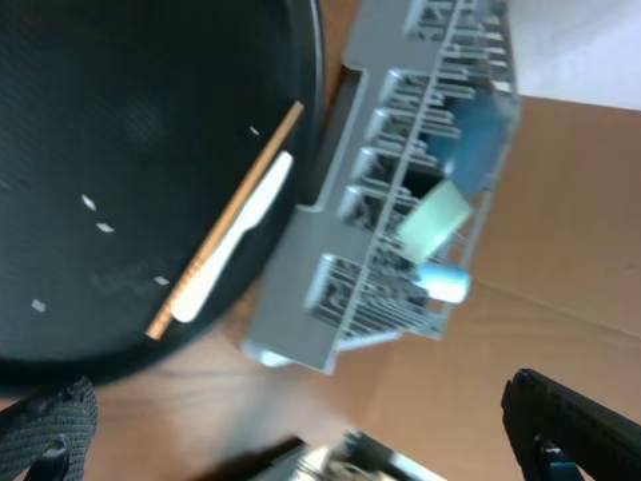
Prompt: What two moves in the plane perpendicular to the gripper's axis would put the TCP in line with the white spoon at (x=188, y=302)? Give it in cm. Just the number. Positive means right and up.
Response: [-9.2, -13.0]

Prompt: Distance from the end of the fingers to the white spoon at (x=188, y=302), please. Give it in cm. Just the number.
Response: 27.7

